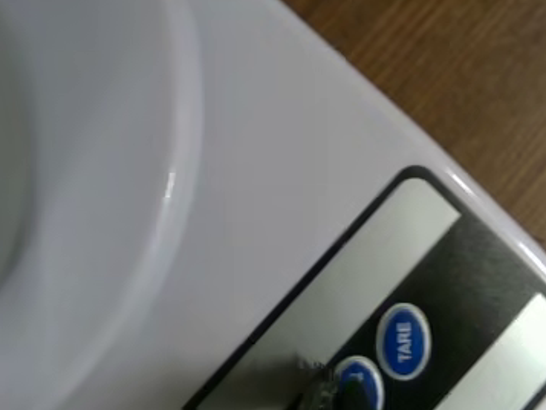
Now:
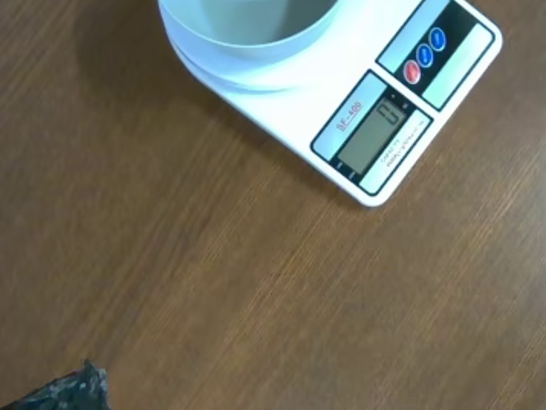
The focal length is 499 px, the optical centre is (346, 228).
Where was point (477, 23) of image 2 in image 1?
[539, 294]
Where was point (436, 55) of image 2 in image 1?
[396, 394]
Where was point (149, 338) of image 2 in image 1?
out of view
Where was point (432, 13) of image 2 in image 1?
[394, 255]
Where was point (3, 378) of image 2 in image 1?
out of view
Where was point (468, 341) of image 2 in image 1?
out of view
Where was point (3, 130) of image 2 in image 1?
out of view
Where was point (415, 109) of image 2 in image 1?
out of view
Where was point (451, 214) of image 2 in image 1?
out of view
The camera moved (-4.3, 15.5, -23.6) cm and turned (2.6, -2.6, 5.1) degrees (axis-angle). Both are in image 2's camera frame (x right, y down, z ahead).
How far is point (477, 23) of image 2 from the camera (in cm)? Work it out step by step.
In image 1: (539, 294)
Lens distortion: small
Corrected for the turn = (539, 294) rotated by (-2.6, 2.6, -5.1) degrees = (573, 300)
Shift in y = 300 − 23 = 277 px
Pixels from centre = 300 − 228 = 72 px
Depth = (focal length × move down − pixels from centre × move ahead) ÷ shift = (499 × 15.5 − 72 × (-23.6)) ÷ 277 = (7734.5 − (-1699.2)) ÷ 277 = 9433.7 ÷ 277 = 34.1 cm
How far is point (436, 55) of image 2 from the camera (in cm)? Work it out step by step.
In image 1: (396, 394)
Lens distortion: small
Corrected for the turn = (396, 394) rotated by (-2.6, 2.6, -5.1) degrees = (436, 414)
Shift in y = 414 − 55 = 359 px
Pixels from centre = 414 − 228 = 186 px
Depth = (focal length × move down − pixels from centre × move ahead) ÷ shift = (499 × 15.5 − 186 × (-23.6)) ÷ 359 = (7734.5 − (-4389.6)) ÷ 359 = 12124.1 ÷ 359 = 33.8 cm
